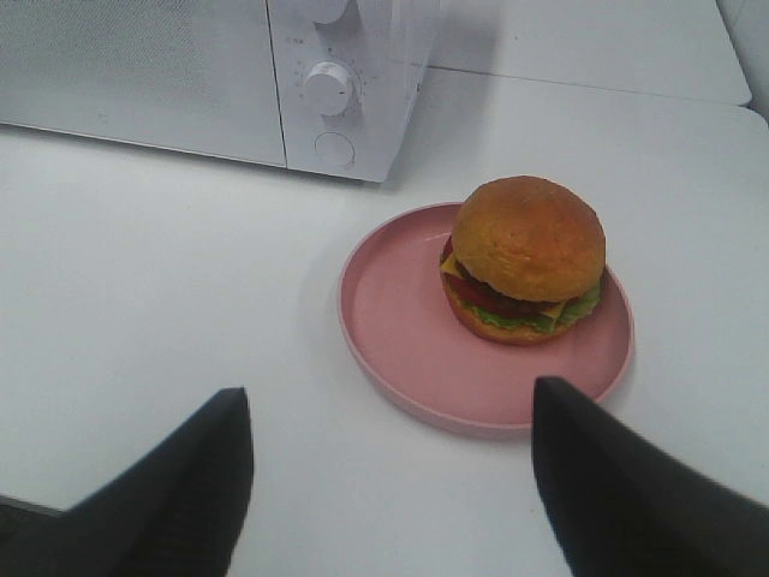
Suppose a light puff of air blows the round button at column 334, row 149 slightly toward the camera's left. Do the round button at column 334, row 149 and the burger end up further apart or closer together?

further apart

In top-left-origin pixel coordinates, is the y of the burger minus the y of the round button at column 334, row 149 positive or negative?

positive

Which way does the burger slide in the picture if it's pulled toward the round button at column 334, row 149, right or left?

left

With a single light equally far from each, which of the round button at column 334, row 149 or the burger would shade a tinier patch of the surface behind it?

the round button

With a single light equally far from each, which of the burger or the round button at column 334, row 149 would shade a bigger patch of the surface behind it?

the burger

